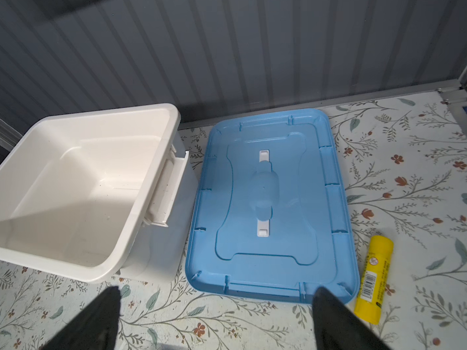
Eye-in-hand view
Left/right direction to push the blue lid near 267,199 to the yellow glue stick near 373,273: right.
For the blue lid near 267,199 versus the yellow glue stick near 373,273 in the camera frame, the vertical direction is up.
